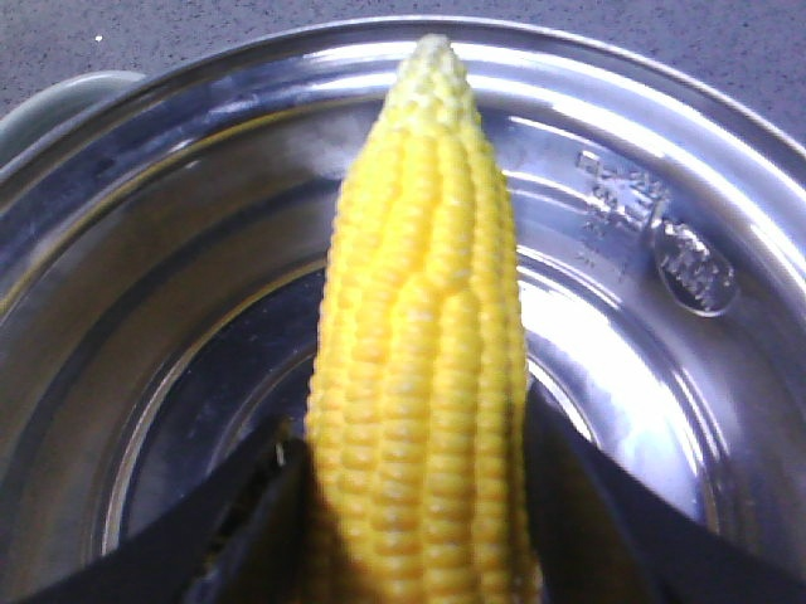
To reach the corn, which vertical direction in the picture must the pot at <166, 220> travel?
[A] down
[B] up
[A] down
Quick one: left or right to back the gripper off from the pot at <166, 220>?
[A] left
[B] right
[B] right
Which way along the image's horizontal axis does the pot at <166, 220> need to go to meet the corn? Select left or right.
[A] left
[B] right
[B] right
